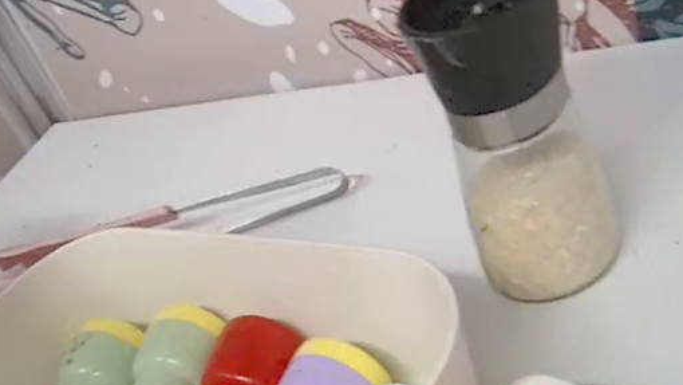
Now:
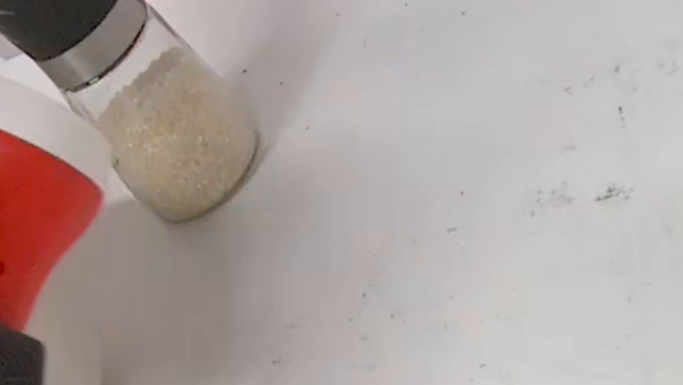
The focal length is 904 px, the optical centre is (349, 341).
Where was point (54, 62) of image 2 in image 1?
[469, 120]
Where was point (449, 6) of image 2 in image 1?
out of view
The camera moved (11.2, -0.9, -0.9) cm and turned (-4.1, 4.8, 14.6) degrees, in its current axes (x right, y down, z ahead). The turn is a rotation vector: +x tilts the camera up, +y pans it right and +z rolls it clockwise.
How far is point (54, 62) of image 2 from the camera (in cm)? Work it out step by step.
Same point in image 1: (469, 120)
Lens distortion: small, but non-square pixels can throw off triangulation
Estimated depth ~ 35.8 cm
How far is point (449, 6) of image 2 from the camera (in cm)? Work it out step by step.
Same point in image 1: out of view, so can't triangulate
Estimated depth ~ 40.7 cm
